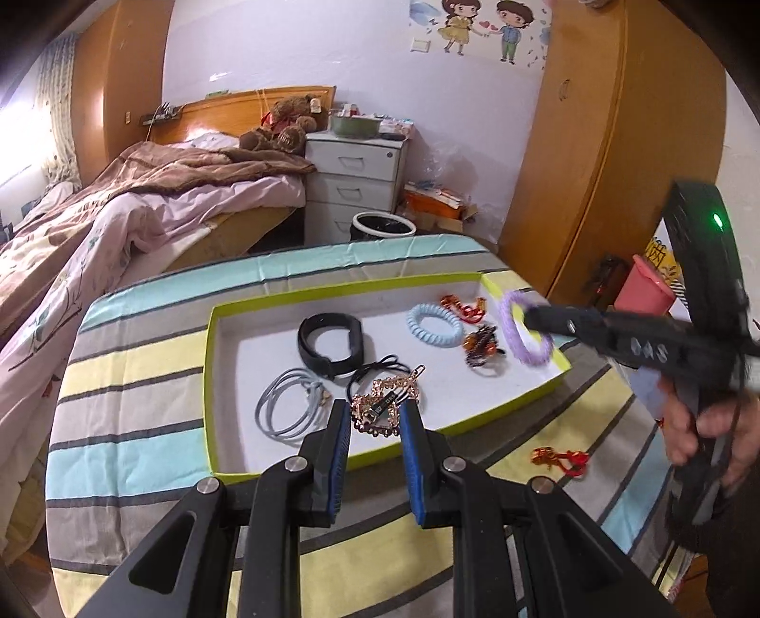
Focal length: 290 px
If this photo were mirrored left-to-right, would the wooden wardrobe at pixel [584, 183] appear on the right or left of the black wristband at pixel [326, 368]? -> left
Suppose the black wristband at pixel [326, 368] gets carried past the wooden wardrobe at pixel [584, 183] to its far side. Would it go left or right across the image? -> right
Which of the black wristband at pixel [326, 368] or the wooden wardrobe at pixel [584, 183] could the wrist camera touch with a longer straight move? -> the wooden wardrobe
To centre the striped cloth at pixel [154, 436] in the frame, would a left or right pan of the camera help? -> left
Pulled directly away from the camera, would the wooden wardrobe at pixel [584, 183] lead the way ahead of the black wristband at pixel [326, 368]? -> yes
